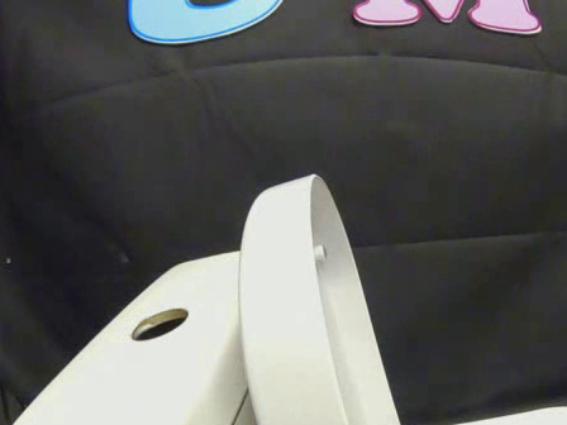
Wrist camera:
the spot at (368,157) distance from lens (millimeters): 678
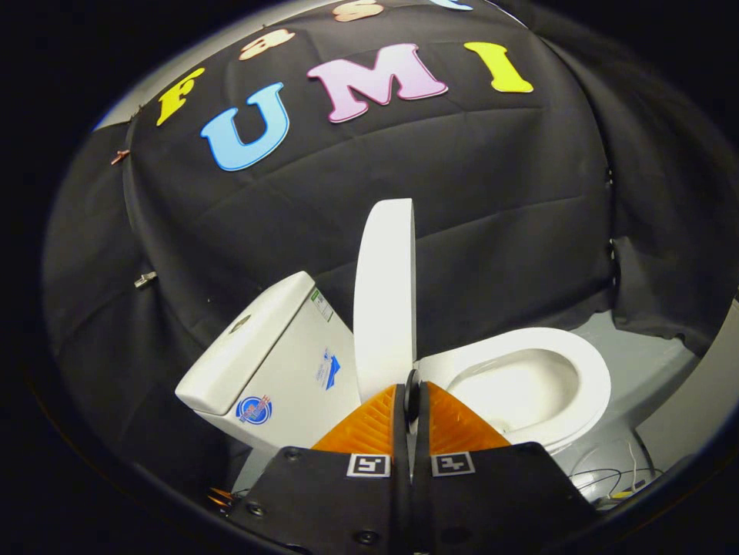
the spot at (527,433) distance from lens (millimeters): 263
